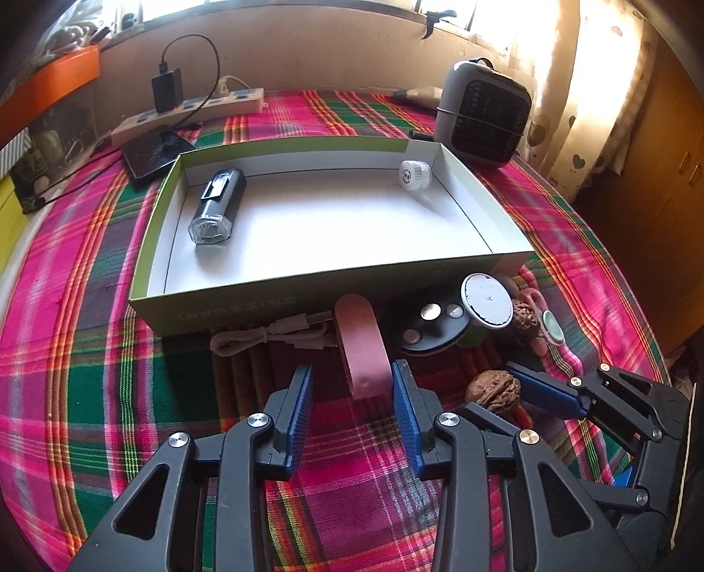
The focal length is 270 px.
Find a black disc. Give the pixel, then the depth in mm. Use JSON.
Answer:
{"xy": [429, 328], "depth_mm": 130}

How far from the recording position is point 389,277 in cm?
13.2

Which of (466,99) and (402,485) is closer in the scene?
(402,485)

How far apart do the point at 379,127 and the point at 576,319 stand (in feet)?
1.070

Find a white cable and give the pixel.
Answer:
[268, 336]

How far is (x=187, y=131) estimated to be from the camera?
264 mm

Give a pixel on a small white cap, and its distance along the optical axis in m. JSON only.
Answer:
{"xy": [414, 174], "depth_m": 0.202}

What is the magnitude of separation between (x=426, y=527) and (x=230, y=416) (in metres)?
0.107

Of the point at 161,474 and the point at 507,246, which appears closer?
the point at 161,474

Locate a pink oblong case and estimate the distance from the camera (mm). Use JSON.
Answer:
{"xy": [363, 347], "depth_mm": 115}

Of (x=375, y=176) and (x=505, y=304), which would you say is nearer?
(x=505, y=304)

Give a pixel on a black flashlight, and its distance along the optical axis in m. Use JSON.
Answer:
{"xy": [215, 207], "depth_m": 0.150}

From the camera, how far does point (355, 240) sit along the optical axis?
178 mm

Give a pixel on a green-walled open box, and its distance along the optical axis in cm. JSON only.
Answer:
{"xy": [308, 288], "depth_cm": 12.1}

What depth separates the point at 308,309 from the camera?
0.446 ft

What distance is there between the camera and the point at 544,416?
125 millimetres

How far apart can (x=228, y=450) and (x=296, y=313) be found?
82 millimetres

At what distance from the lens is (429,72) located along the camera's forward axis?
42.9cm

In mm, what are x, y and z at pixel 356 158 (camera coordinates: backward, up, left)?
(-220, 126, -4)

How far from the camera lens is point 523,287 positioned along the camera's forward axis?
178 millimetres

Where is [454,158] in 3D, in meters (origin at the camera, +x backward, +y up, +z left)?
(-0.211, 0.129, -0.094)

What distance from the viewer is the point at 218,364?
4.77 inches

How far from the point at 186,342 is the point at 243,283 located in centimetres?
5.5
